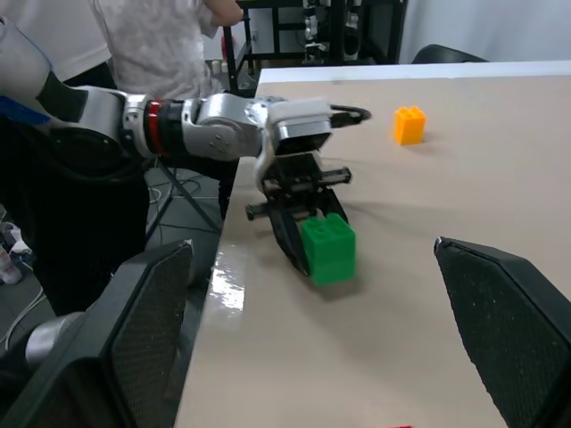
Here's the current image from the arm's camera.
- I'd like the distance from the camera to pixel (298, 243). Answer in centimeters. A rough figure will do. Reply in plain English.
- 28 centimeters.
- Which one is more in the foreground, the person at pixel (152, 45) or pixel (164, 143)? Reply in plain English.
- Closer: pixel (164, 143)
- depth of pixel (38, 102)
Answer in centimeters. A rough figure will do. Reply in plain English.
- It's about 29 centimeters away.
- Estimate depth: pixel (154, 155). Answer in centimeters. A rough figure will do. Reply in plain English.
- Roughly 36 centimeters from the viewpoint.
- Range to pixel (317, 209) in centimeters? A rough figure will do. Reply in plain English.
- 33 centimeters.
